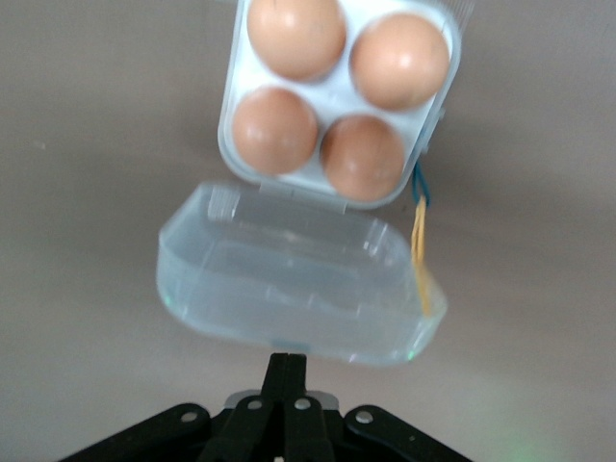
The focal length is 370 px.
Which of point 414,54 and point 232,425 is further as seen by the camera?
point 414,54

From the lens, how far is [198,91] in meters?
0.204

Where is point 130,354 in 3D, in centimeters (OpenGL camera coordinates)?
(-14.7, -9.7, -30.2)

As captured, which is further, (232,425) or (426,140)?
(426,140)

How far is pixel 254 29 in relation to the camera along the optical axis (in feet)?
0.505

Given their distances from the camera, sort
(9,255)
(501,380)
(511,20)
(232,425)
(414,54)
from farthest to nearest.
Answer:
(501,380), (9,255), (511,20), (414,54), (232,425)

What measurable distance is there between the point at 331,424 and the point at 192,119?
0.174 m

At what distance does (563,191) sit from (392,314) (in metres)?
0.158

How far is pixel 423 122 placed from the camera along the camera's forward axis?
7.67 inches

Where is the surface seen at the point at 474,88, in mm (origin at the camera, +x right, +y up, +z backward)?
(91, 81, -205)

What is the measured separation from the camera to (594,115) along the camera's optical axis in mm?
214

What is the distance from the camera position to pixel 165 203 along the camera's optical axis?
0.238 m

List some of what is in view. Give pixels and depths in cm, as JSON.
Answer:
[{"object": "box", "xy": [337, 96], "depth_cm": 18.1}]

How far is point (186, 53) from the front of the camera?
0.194 meters

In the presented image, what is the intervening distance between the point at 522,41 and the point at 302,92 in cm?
12.0

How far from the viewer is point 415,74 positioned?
0.506 feet

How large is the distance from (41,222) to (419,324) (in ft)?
0.782

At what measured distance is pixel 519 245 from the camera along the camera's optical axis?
26.0 cm
